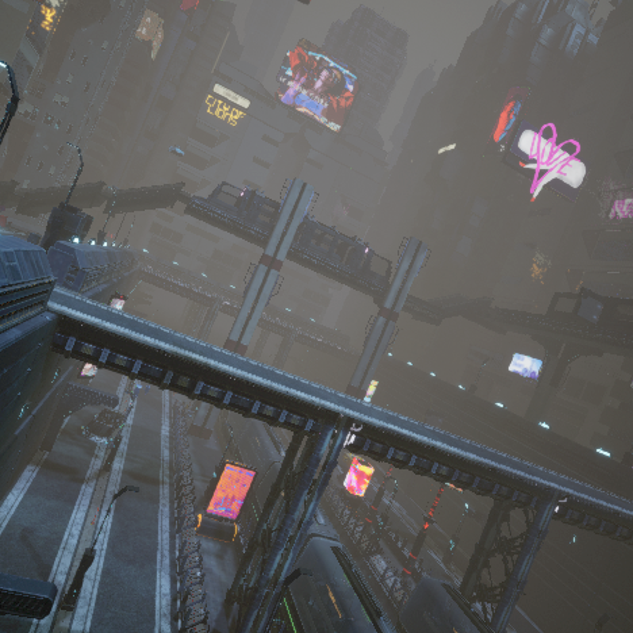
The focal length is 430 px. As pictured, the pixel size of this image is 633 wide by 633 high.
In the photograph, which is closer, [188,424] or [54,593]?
[54,593]

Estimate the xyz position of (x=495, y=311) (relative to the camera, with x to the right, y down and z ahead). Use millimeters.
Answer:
(20418, -695, 52594)

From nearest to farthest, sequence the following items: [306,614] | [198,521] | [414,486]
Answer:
[306,614], [198,521], [414,486]

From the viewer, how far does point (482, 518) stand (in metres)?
41.7

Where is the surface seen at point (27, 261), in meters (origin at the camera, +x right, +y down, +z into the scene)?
(-8.59, -1.63, 11.98)

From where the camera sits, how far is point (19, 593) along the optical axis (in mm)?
12126

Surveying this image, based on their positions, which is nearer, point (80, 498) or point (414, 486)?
point (80, 498)

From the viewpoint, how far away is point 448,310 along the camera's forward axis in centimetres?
5154

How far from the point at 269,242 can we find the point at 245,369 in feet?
79.3

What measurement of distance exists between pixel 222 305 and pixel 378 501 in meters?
40.0

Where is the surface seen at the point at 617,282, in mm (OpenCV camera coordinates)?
(37717, -4571, 58924)

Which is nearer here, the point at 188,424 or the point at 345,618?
the point at 345,618

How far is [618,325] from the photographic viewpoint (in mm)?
40347

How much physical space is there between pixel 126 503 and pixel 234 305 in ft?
140

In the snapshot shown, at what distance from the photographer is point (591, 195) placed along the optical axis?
217ft

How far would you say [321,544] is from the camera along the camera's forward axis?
23.7m

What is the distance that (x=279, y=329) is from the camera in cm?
7095

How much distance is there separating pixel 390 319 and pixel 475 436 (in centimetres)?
1530

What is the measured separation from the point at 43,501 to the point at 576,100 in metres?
91.4

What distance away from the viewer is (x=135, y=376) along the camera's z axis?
56.6ft

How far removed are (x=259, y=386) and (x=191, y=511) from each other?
1357cm

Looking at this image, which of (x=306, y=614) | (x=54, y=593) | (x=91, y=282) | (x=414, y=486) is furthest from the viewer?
(x=414, y=486)

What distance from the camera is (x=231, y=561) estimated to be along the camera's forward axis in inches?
1038
